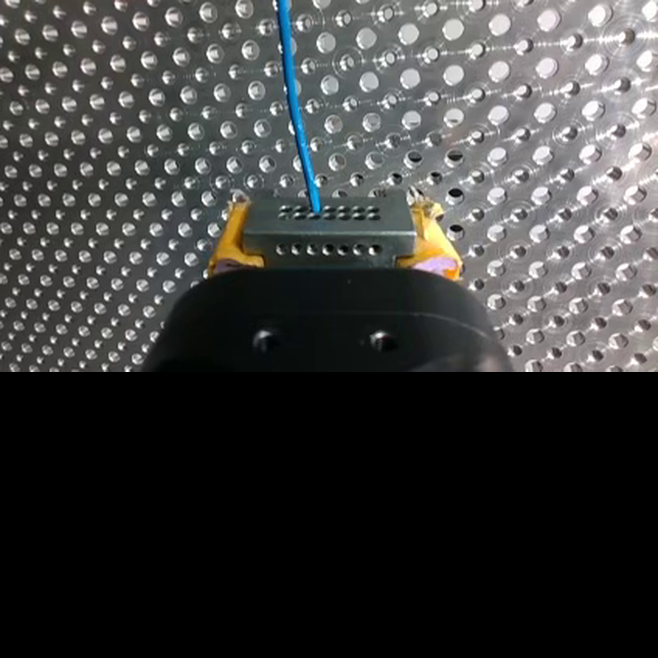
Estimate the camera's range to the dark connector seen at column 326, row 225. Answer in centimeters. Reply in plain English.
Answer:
Roughly 11.9 centimetres.
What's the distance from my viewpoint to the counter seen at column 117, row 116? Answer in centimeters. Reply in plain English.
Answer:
I'd estimate 27.6 centimetres.
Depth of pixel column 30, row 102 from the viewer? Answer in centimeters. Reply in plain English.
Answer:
That's 28.4 centimetres.
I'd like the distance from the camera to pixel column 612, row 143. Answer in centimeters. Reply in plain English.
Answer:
Depth: 21.3 centimetres.
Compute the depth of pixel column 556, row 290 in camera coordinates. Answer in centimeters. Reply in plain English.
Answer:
The camera is 24.2 centimetres from pixel column 556, row 290.
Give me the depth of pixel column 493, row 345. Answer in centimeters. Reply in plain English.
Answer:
It's 7.6 centimetres away.
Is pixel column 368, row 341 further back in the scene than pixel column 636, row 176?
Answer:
nope
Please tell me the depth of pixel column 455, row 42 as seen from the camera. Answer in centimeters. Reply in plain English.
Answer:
Close to 21.5 centimetres.
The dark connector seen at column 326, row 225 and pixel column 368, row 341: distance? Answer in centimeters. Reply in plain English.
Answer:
I get 4.9 centimetres.
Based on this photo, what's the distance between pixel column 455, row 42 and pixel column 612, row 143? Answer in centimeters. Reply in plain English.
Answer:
Close to 8.5 centimetres.
